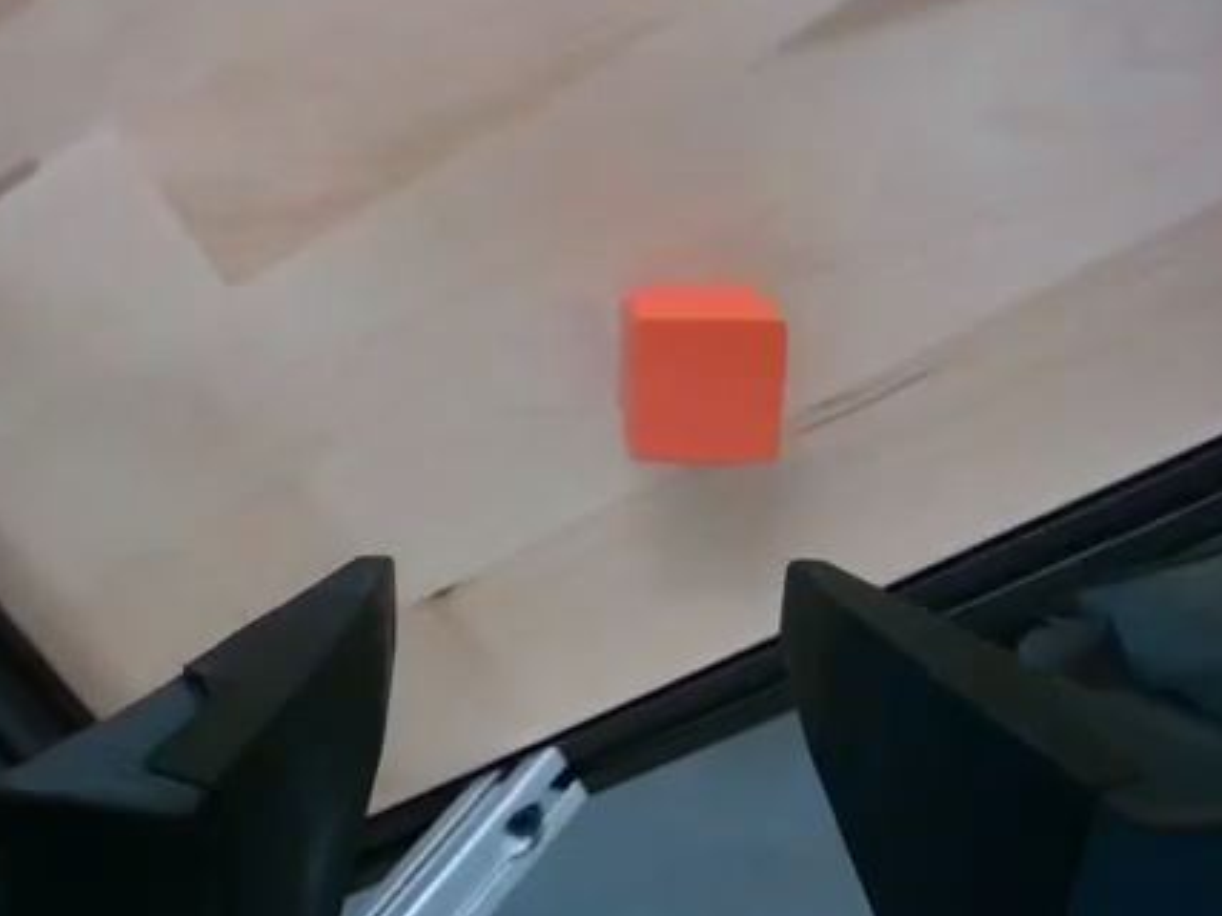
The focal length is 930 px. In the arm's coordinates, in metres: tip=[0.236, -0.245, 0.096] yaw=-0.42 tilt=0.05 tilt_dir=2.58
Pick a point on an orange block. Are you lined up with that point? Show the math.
Orange block: at (702, 333)
Going straight down, the gripper lands at: (591, 367)
Error right in the image ≈ 0.021 m
Error up in the image ≈ 0.015 m
Image right, in the arm's axes = (cos(yaw), sin(yaw)) = (cos(-0.42), sin(-0.42)) = (0.913, -0.408)
Image up, in the arm's axes = (-sin(yaw), cos(yaw)) = (0.408, 0.913)
Move = error right × image right + error up × image up = 0.021 × (0.913, -0.408) + 0.015 × (0.408, 0.913) = (0.025, 0.005) m
New position = tip + move = (0.236, -0.245) + (0.025, 0.005) = (0.261, -0.240) m
Distance to move = √(0.025² + 0.005²) = 0.025 m
Lined up (within 0.02 m)? 0.025 ≥ 0.02, so no
